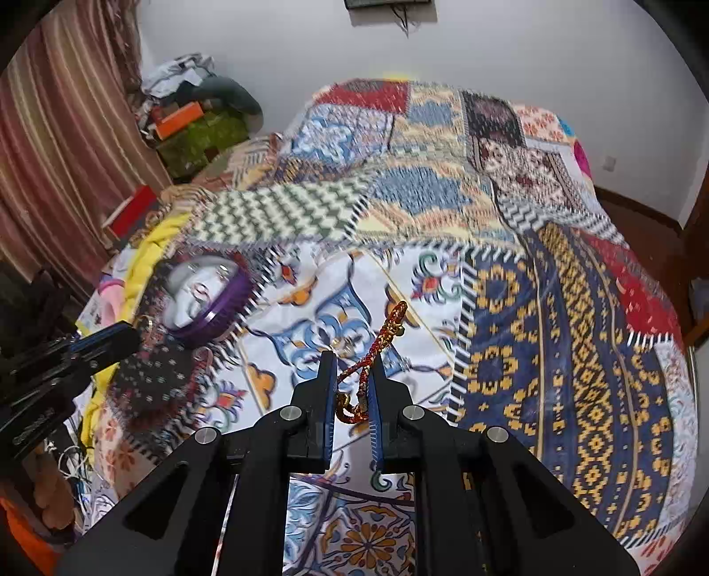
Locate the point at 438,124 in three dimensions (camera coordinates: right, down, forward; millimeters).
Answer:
(210, -380, 509)

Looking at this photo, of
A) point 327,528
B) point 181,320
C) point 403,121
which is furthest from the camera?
point 403,121

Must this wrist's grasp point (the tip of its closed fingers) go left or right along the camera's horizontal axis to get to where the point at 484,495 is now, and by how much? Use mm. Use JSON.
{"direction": "right", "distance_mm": 36}

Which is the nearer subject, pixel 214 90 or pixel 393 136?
pixel 393 136

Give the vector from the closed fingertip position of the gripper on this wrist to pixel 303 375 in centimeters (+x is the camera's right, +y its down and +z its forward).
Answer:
(-3.4, 2.7, 7.6)

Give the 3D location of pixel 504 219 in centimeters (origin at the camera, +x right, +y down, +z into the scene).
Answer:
(20.6, -9.4, 30.2)

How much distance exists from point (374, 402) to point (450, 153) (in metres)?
0.511

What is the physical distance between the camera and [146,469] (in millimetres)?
156

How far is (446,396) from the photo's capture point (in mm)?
178

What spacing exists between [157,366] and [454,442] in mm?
277

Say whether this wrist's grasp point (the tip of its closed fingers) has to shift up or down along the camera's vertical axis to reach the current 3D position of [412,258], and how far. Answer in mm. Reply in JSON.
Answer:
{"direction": "up", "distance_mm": 65}

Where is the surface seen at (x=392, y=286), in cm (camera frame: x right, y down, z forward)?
(3.9, -0.6, 22.5)

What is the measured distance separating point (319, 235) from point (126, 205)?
1.131 metres

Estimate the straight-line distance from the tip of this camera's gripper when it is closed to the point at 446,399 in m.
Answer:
0.094

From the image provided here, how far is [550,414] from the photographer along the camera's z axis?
0.117 m

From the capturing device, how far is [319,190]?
12.54 inches

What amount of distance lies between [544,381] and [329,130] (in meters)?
0.601

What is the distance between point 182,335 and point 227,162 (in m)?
1.006

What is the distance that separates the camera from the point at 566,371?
0.128 meters

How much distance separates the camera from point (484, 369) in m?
0.177

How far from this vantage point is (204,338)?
238 millimetres

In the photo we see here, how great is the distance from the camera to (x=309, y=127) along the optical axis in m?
0.532

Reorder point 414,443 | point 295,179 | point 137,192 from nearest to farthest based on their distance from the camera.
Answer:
point 414,443 → point 295,179 → point 137,192

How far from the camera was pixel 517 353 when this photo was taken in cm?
16.4

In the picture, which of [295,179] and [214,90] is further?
[214,90]

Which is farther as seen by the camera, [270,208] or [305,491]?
[270,208]

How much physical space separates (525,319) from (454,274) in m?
0.071
